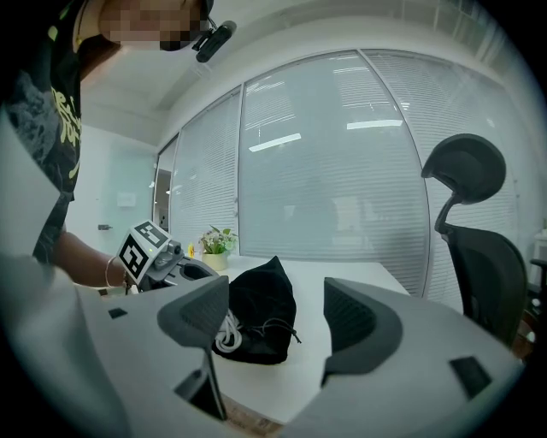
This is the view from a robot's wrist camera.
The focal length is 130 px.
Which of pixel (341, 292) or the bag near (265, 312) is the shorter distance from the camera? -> pixel (341, 292)
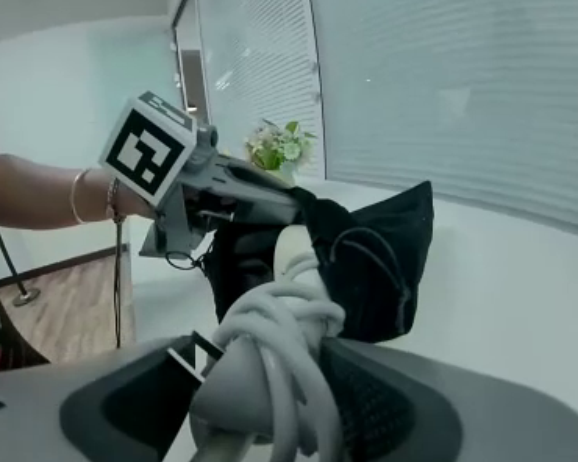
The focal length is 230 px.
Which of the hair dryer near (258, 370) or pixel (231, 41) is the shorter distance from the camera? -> hair dryer near (258, 370)
